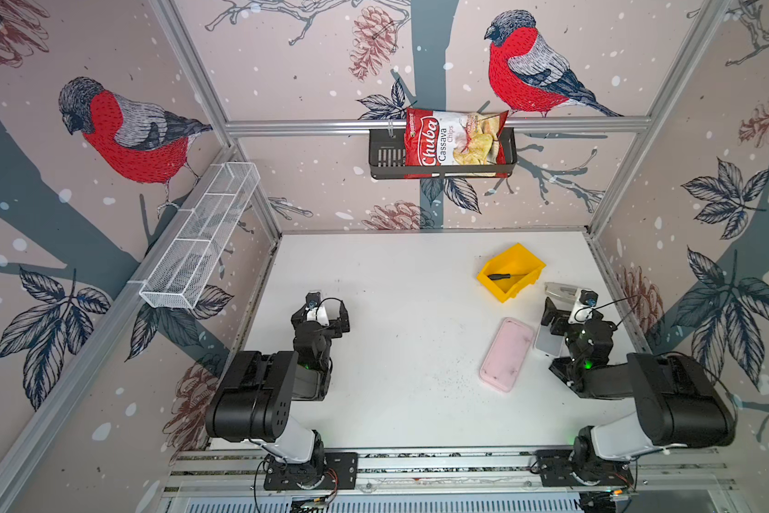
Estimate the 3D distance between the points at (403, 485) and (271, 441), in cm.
40.1
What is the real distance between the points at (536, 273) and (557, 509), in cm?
58.4
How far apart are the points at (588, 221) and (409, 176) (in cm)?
73.3
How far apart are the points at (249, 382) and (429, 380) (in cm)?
48.2
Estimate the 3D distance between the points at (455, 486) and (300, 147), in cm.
99.2
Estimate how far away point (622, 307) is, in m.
1.069
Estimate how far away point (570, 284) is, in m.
1.080
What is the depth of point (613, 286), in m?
1.135
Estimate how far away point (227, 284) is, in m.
0.994
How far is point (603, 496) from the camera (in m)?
0.716
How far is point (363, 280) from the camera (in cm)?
108.7
